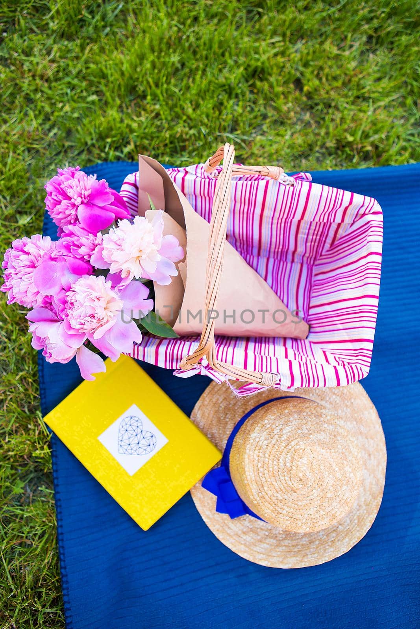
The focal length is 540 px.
Depth of the blue ribbon at pixel (224, 477) from the viewer (metres)? Leave out the unit.

0.864

What's the range from the camera to the hat crown at pixel (296, 465) (metres)? Leave out the unit.

0.734

For this image, is the kraft paper wrapping at pixel (190, 281) less than 0.5 metres away from the camera?

No.

Estimate the camera's range to the surface at (279, 2). (in metres) Leave out the unit.

1.110

Depth reading at the book cover at pixel (133, 440) (metres)? Leave out the unit.

0.880

how far is it the kraft paper wrapping at pixel (190, 281) to the blue ribbon at pixel (224, 477)
(in metres) Leave out the unit.

0.333

In this picture, how far from the camera is the surface at (187, 104) (metres)? Leave out the unit.

1.063

